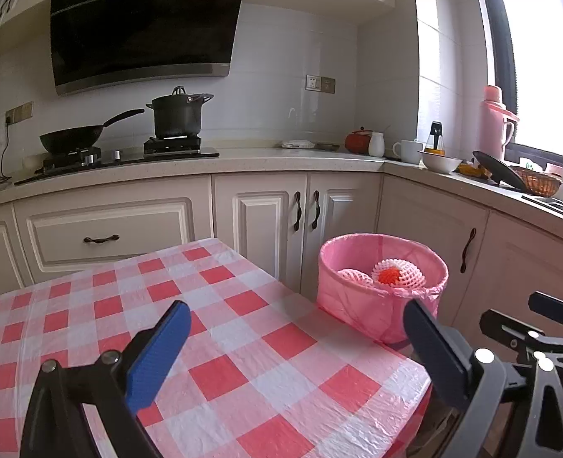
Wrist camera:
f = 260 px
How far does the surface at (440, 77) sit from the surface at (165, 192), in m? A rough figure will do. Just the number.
1.24
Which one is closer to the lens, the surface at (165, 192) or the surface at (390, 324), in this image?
surface at (390, 324)
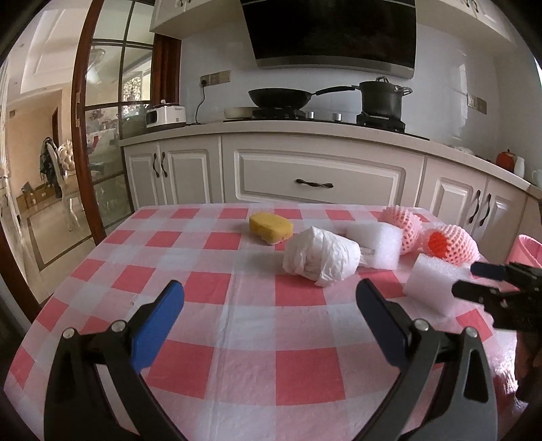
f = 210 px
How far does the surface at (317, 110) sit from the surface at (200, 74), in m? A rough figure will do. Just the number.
0.92
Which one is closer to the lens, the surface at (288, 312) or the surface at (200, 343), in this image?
surface at (200, 343)
